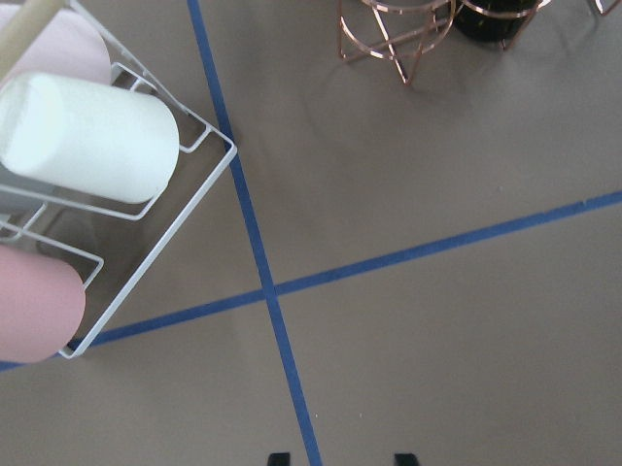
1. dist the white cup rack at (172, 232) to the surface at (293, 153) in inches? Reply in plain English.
Around 4.8 inches, point to point.
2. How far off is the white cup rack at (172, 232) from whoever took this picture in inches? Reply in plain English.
About 15.1 inches from the camera.
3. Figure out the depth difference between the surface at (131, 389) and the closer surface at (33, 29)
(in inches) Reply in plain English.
By about 6.1 inches.
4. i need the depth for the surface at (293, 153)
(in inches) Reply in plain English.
The surface at (293, 153) sits about 15.2 inches away.
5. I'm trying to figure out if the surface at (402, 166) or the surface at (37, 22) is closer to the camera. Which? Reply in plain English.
That's the surface at (37, 22).
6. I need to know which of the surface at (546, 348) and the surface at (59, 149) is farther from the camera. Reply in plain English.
The farther one is the surface at (546, 348).
